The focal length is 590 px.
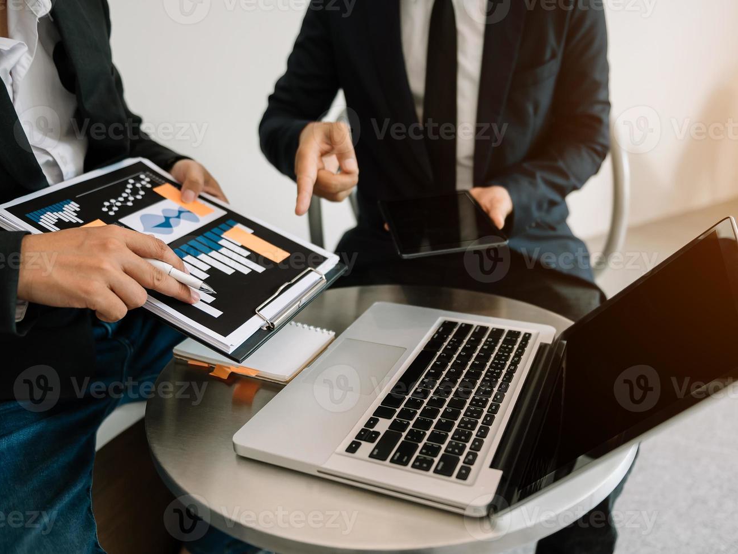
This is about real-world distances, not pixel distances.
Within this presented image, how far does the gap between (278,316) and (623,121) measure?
8.77ft

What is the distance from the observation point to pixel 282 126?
1277mm

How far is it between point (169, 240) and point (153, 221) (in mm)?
54

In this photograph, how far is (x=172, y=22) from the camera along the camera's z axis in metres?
1.71

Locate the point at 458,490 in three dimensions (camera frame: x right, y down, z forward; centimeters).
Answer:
(8, 20, 55)

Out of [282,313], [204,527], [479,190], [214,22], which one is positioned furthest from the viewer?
[214,22]

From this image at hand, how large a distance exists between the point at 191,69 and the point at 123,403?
44.8 inches

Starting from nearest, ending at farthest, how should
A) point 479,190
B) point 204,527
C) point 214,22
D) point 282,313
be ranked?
1. point 282,313
2. point 204,527
3. point 479,190
4. point 214,22

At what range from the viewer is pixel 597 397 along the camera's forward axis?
0.60 metres

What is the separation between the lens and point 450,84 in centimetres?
126

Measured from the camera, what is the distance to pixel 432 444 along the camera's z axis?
612mm

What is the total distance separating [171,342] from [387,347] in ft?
1.52

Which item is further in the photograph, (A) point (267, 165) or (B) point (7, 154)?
(A) point (267, 165)

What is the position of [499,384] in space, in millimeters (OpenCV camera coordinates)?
(158, 130, 717)

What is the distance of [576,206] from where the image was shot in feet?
9.61

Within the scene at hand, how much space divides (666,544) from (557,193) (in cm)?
85

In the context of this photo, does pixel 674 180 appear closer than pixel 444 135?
No

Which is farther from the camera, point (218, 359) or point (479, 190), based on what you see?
point (479, 190)

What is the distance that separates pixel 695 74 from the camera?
3021mm

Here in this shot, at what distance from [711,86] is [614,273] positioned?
1.33 metres

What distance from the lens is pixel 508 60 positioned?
1216 millimetres

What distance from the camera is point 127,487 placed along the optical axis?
40.1 inches

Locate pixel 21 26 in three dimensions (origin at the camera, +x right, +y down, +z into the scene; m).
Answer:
(-0.52, -0.37, 0.89)
